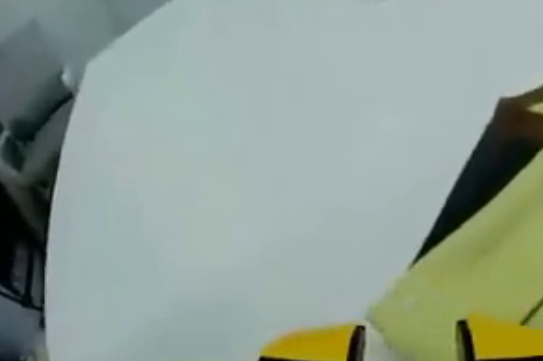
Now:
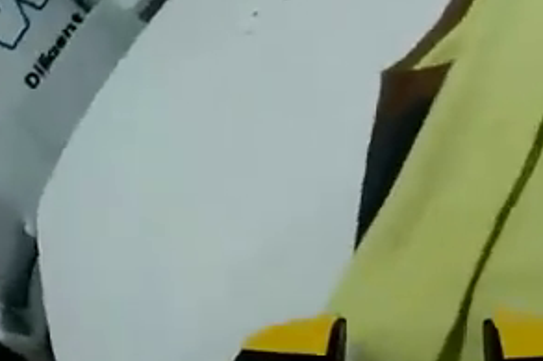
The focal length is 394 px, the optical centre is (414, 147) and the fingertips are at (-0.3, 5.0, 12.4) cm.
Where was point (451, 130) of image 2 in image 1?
out of view
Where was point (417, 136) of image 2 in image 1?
[516, 176]
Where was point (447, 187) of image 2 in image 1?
[524, 228]
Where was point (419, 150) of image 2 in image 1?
[513, 189]
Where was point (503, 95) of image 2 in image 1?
out of view
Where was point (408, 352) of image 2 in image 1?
out of view
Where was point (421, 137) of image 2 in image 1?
[519, 178]
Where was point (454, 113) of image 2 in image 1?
out of view
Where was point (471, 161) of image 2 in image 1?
out of view
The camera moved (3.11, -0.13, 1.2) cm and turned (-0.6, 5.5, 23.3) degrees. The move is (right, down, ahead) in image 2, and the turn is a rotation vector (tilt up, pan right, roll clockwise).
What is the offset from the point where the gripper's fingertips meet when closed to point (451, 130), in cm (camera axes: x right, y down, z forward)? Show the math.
Same point in image 1: out of view, so can't triangulate
Estimated depth ≈ 18.4 cm
Right of the camera = (x − centre x) × depth / focal length = (451 − 414) × 18.4 / 394 = 1.7 cm
Down from the camera = (y − centre y) × depth / focal length = (130 − 147) × 18.4 / 394 = -0.8 cm
Offset = (right, down, depth) − fingertips = (1.7, -0.8, 18.4) − (-0.3, 5.0, 12.4) = (2.0, -5.8, 6.0) cm
Is that point where the fingertips would close? no
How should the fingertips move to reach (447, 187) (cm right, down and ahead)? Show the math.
Same point in image 1: (524, 228)
Lens distortion: too large to triangulate
Estimated depth ≈ 17.0 cm
Right of the camera = (x − centre x) × depth / focal length = (447 − 414) × 17.0 / 394 = 1.4 cm
Down from the camera = (y − centre y) × depth / focal length = (187 − 147) × 17.0 / 394 = 1.7 cm
Offset = (right, down, depth) − fingertips = (1.4, 1.7, 17.0) − (-0.3, 5.0, 12.4) = (1.7, -3.3, 4.6) cm
Is that point where the fingertips would close? no
